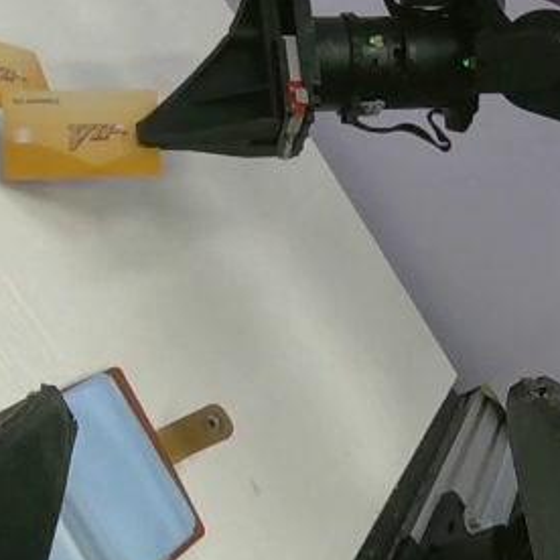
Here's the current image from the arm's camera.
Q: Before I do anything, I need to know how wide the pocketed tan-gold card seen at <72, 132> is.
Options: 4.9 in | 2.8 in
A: 2.8 in
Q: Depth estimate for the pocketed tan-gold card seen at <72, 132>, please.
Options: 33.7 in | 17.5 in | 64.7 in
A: 17.5 in
